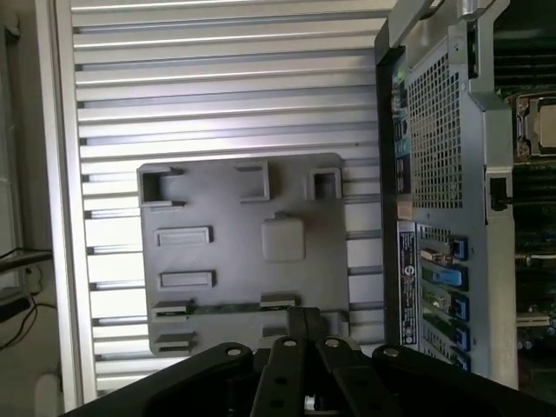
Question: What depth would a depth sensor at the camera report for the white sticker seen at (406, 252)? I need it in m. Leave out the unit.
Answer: 0.354

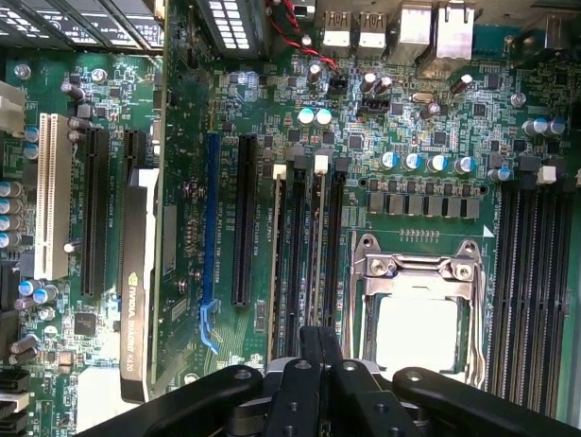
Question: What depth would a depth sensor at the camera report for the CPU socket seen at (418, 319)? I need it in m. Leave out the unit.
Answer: 0.198

